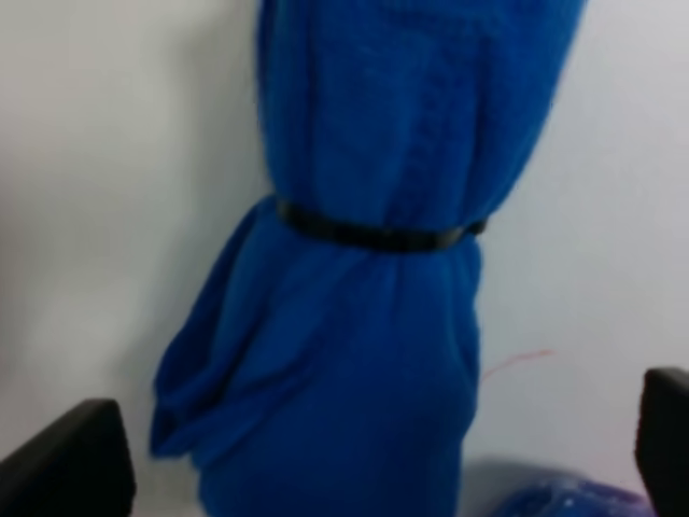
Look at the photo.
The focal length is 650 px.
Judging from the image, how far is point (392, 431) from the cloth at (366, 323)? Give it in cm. 2.2 centimeters.
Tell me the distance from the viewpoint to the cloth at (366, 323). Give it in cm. 12.7 centimeters.
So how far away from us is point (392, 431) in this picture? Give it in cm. 13.0 centimeters.
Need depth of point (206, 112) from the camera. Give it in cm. 16.6 centimeters.
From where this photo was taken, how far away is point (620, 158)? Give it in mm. 173 millimeters.
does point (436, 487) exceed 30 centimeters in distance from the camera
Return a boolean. False
